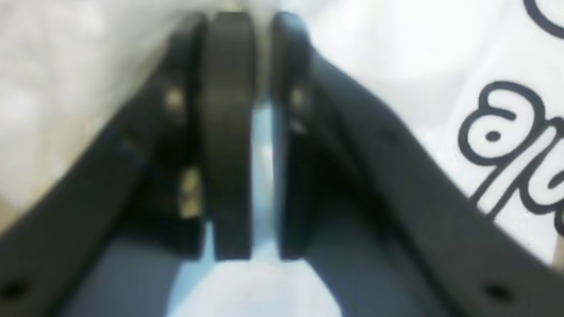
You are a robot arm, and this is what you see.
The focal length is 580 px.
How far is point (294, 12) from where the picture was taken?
12.1 centimetres.
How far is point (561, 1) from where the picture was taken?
13.2 centimetres.
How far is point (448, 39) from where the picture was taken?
13.3 centimetres.
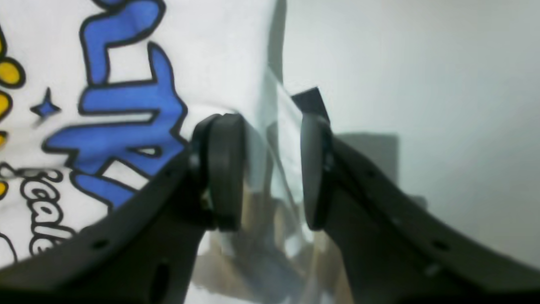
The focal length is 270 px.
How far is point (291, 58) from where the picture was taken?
12.9 centimetres.
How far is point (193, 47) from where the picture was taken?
12.4 centimetres.
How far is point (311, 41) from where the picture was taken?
12.7 centimetres.
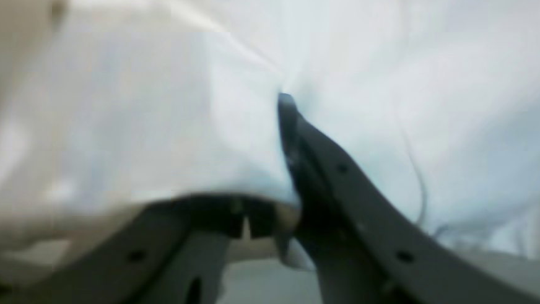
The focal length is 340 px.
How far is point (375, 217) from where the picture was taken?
7.1 centimetres.
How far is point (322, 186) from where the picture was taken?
8.4 centimetres.
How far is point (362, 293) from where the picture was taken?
6.4 centimetres.
